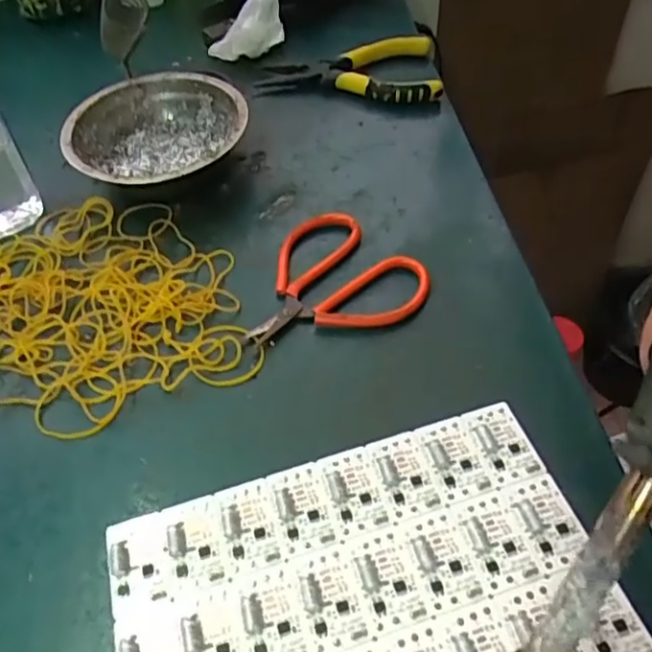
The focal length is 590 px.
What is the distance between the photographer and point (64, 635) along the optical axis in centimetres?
24.7

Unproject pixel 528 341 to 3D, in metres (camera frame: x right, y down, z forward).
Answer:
(0.111, 0.008, 0.329)

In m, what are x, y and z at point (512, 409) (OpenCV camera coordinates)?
(0.094, 0.042, 0.304)

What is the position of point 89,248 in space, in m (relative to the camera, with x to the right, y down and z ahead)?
(-0.156, -0.051, 0.381)

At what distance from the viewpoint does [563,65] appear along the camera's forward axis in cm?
72.8

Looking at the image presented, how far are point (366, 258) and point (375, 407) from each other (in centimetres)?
10.4

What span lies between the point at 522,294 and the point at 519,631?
0.178 meters

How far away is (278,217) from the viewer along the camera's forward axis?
39.4 cm

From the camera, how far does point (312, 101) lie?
18.43 inches

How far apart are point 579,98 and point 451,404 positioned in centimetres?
64.3

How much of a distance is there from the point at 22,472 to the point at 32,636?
77 mm

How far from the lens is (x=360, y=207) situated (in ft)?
1.302

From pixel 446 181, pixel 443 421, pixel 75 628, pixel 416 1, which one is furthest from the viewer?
pixel 416 1

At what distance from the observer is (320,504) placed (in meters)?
0.278

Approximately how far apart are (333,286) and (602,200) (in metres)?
0.679

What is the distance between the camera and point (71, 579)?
10.27 inches

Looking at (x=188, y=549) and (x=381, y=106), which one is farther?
(x=381, y=106)

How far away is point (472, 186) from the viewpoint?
40.6 cm

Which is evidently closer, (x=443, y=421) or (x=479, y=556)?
(x=479, y=556)

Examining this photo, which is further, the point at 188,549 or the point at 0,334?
the point at 0,334

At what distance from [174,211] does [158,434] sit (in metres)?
0.169

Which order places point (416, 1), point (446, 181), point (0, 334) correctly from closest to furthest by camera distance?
point (0, 334), point (446, 181), point (416, 1)

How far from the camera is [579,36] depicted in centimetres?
69.5
